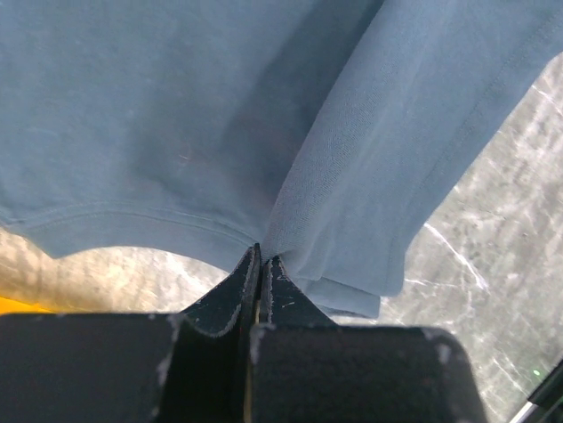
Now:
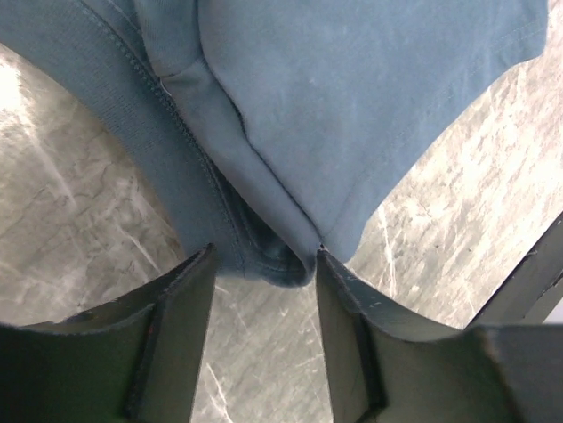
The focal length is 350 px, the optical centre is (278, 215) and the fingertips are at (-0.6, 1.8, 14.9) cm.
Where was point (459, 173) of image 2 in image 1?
[522, 166]
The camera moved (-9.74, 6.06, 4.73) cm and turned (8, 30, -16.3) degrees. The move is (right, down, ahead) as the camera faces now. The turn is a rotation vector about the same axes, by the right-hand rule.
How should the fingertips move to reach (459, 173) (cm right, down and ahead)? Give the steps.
In image 1: (522, 166)
Lens distortion: small
With the camera's turn undone = (522, 166) rotated by (-8, -30, 16.3) degrees = (306, 254)
Shift in x = 306 - 459 = -153 px
Pixels from centre = 306 - 278 = 28 px
Depth = (focal length · move right - pixels from centre · move ahead) / shift = (350 · (-9.74) - 28 · 4.73) / (-153) = (-3409 - 132.44) / (-153) = -3541.44 / (-153) = 23.1 cm
Right of the camera ≈ 12.1 cm
Down from the camera ≈ -2.9 cm
Offset = (right, down, depth) - fingertips = (12.1, -2.9, 23.1) - (-0.6, 1.8, 14.9) = (12.7, -4.7, 8.2) cm
Between the fingers? no
